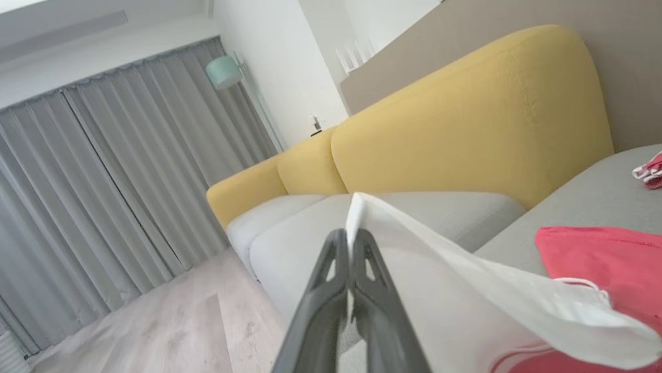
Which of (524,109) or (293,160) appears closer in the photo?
(524,109)

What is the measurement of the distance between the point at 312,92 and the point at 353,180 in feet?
3.103

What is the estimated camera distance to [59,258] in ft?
9.855

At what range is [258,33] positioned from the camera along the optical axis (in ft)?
8.725

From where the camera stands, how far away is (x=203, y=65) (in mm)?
3570

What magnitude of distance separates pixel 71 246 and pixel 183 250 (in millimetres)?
971

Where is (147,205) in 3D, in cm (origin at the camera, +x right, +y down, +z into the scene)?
(-184.3, 19.2, 330.0)

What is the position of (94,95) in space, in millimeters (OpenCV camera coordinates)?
(-2232, -853, 3176)

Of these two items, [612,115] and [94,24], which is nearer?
[612,115]

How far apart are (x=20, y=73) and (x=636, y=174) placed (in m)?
4.121

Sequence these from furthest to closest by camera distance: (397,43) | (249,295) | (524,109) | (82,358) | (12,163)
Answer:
1. (12,163)
2. (82,358)
3. (249,295)
4. (397,43)
5. (524,109)

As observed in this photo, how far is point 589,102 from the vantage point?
75.3 cm

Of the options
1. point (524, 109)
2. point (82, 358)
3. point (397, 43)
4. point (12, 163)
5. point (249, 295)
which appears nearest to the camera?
point (524, 109)

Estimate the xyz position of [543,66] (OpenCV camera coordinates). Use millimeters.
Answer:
(471, -268, 698)

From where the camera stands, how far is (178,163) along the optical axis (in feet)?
11.237

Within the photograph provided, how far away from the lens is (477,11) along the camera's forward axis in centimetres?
102.2

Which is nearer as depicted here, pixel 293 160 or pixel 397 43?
pixel 397 43

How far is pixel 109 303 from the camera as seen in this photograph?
10.258 feet

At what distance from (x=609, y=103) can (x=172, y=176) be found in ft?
11.533

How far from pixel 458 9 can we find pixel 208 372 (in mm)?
1627

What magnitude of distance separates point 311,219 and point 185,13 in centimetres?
315.7

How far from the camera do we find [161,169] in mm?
3367

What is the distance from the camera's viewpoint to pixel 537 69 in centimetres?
69.5
